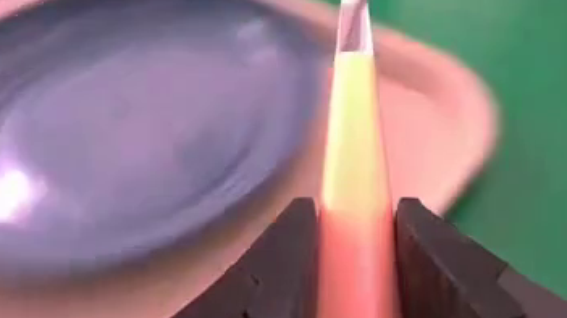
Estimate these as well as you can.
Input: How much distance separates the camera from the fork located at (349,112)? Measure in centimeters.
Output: 12.3 centimeters
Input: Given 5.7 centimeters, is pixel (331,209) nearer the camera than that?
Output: Nope
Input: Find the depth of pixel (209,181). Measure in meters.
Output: 0.292 meters
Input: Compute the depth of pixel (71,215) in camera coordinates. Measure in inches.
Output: 11.1 inches
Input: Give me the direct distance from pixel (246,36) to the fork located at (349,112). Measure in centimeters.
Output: 24.7 centimeters
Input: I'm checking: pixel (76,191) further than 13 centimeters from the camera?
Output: Yep
